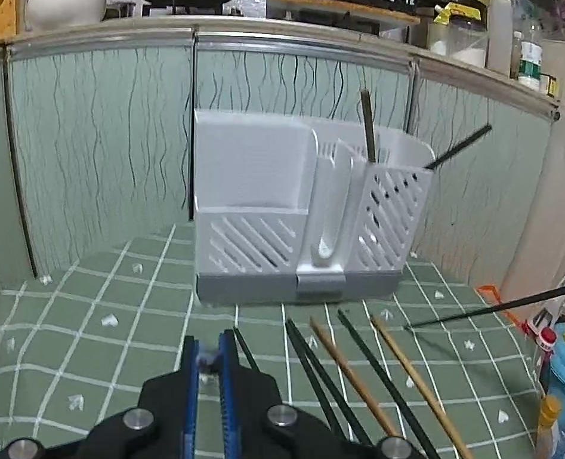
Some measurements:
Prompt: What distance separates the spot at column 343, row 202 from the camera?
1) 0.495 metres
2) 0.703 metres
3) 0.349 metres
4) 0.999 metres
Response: 3

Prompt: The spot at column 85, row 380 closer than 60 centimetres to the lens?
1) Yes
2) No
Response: 1

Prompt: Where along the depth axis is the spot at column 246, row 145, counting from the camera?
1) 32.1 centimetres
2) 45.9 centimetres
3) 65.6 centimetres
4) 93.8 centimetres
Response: 1

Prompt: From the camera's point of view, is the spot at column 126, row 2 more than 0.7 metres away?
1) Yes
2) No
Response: 1

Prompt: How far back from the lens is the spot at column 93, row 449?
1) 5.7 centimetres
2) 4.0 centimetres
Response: 1

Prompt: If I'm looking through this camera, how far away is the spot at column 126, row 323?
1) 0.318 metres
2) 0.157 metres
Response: 1

